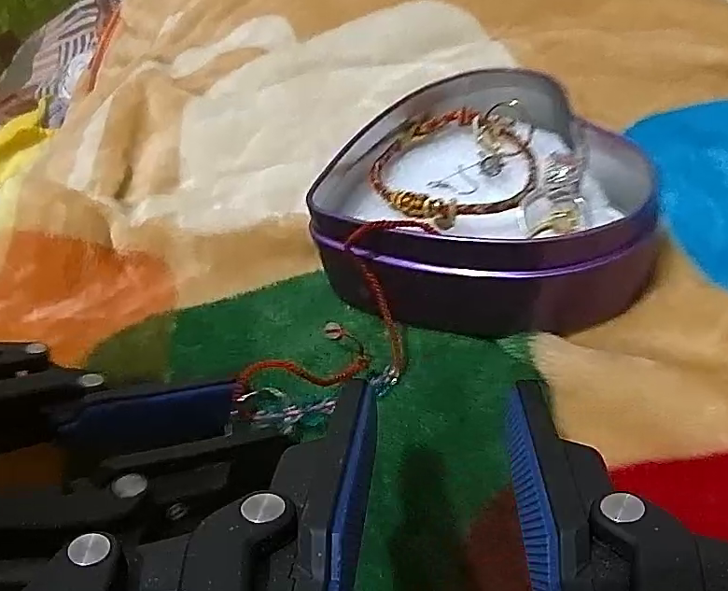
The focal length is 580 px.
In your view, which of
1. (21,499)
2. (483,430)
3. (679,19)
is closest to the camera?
(21,499)

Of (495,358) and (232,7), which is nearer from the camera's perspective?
(495,358)

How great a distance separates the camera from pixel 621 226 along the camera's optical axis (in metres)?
0.13

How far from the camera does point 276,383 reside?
0.17 meters

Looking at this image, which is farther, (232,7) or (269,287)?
(232,7)

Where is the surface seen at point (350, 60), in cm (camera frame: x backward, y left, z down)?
(-27.8, 0.9, -11.9)

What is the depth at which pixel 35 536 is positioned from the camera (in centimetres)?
9.7

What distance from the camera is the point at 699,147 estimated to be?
17.7cm

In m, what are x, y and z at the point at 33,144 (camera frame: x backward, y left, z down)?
(-0.574, 0.389, -0.165)

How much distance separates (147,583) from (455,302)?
0.11 metres

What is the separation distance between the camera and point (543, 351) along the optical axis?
147 mm

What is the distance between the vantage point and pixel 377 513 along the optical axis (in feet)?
0.46

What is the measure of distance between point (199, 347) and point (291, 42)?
191 mm

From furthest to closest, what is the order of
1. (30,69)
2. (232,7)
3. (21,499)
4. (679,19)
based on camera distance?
(30,69)
(232,7)
(679,19)
(21,499)

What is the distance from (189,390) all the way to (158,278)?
0.251 ft

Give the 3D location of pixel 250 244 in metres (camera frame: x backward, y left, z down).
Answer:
(-0.210, 0.042, -0.018)

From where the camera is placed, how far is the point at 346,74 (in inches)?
10.75

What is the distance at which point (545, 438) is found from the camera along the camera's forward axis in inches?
3.74

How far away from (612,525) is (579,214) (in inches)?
3.92

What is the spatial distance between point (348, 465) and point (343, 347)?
0.273 ft

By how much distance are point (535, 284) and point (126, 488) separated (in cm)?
11.0

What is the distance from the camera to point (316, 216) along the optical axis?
16.3 centimetres

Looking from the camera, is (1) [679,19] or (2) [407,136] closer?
(2) [407,136]
